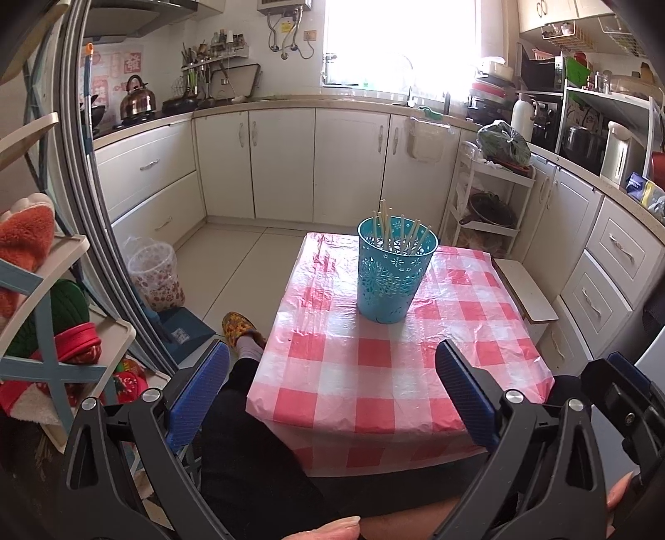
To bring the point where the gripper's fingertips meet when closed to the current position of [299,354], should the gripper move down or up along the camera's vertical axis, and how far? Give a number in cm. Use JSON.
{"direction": "down", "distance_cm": 9.9}

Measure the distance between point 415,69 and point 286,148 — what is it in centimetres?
110.1

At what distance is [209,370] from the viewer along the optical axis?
9.1cm

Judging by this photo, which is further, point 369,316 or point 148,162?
point 148,162

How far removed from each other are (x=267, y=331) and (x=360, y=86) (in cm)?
166.4

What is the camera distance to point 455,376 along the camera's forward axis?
8.9 centimetres

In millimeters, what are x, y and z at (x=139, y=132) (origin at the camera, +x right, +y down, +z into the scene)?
(-880, -634, 804)

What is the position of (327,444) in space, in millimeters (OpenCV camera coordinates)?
(-4, 254, 309)

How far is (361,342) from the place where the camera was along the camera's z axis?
1.380 feet

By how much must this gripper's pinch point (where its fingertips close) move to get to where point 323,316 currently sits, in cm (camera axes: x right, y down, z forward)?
(-1.2, 5.0, 33.2)

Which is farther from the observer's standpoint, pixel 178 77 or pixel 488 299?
pixel 178 77

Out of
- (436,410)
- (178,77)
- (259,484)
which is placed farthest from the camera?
(178,77)

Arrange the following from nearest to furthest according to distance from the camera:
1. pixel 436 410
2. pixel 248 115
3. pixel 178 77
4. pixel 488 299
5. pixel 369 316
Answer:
1. pixel 436 410
2. pixel 369 316
3. pixel 488 299
4. pixel 248 115
5. pixel 178 77

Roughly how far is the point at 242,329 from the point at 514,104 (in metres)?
1.773

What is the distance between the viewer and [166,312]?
0.938m

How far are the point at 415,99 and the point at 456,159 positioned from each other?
27.17 inches

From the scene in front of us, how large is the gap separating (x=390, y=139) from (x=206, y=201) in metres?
1.197

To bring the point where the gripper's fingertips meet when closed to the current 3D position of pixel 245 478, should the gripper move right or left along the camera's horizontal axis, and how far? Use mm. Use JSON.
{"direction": "left", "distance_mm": 114}

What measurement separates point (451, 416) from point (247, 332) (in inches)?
29.01

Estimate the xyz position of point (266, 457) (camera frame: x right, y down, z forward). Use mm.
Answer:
(-92, 266, 284)

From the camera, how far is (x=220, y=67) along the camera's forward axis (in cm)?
128.6

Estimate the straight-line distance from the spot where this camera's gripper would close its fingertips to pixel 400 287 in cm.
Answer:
28.7

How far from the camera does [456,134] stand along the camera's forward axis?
1.048 m

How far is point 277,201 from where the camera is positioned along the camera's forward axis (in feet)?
4.776

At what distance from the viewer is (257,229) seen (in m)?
1.596

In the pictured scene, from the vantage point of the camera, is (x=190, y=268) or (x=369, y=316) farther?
(x=190, y=268)

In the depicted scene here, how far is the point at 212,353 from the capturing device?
0.097 metres
